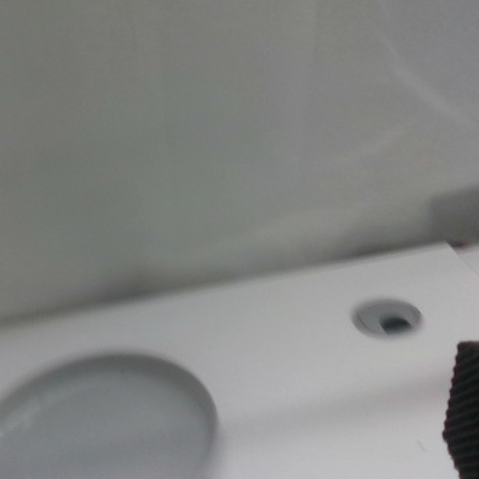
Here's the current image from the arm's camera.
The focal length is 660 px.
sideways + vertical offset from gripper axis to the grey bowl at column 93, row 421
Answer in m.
0.056 m left; 0.244 m down
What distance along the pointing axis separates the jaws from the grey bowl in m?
0.309 m
